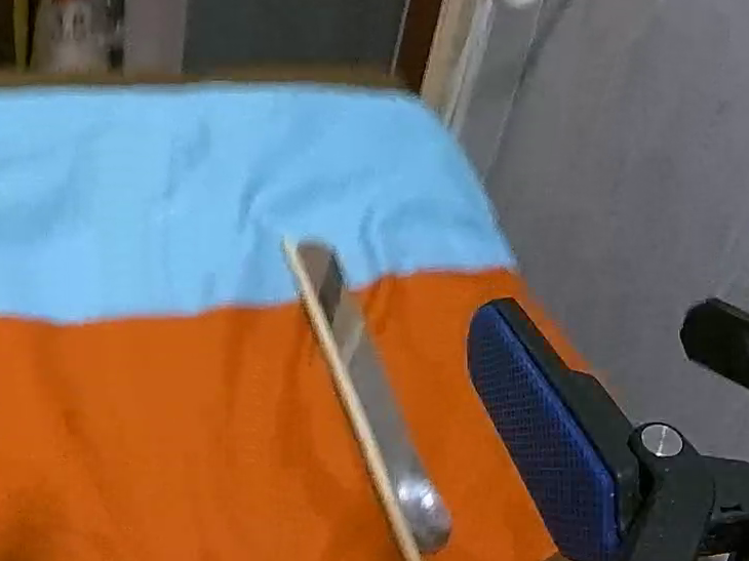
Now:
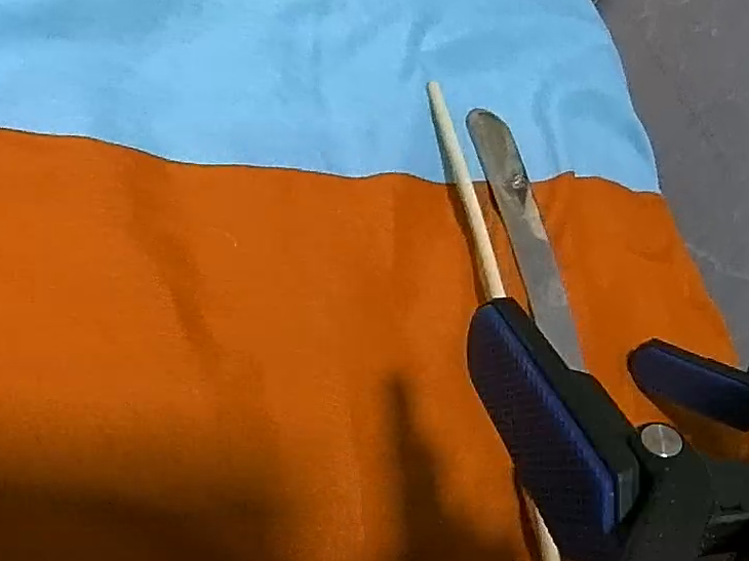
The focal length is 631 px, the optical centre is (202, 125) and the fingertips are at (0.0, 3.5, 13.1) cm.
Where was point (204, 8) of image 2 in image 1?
[81, 210]
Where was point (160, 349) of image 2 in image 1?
[54, 459]
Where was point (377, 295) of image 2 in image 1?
[213, 399]
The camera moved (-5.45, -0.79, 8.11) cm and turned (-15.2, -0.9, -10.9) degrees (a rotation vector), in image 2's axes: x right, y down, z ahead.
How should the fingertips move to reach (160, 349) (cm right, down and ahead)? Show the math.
In image 1: (54, 459)
Lens distortion: too large to triangulate
Depth by eye ≈ 13.8 cm
Right of the camera ≈ -1.0 cm
Down from the camera ≈ 5.1 cm
From the fingertips = (right, down, depth) - fingertips = (-1.0, 5.1, 13.8) - (0.0, 3.5, 13.1) = (-1.0, 1.6, 0.7) cm
Would closing now pinch that exact spot? maybe
